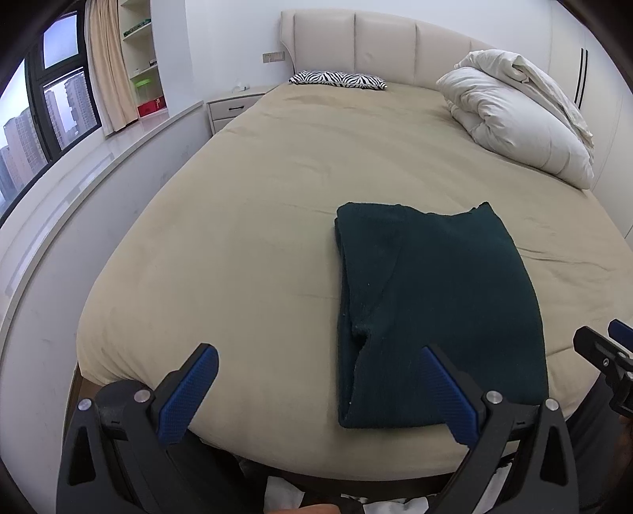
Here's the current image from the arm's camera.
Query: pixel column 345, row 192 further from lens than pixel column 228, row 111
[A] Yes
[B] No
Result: [B]
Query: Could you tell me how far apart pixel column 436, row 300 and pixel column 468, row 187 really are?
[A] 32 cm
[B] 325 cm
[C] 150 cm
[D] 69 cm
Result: [A]
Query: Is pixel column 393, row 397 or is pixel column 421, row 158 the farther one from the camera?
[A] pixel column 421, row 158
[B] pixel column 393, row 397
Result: [A]
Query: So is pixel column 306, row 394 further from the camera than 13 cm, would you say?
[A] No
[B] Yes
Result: [B]
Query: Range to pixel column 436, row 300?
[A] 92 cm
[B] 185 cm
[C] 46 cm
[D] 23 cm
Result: [D]
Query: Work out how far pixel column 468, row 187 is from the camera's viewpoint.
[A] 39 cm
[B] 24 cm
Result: [A]
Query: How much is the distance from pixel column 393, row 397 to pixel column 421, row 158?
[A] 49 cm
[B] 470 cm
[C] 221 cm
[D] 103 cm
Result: [A]
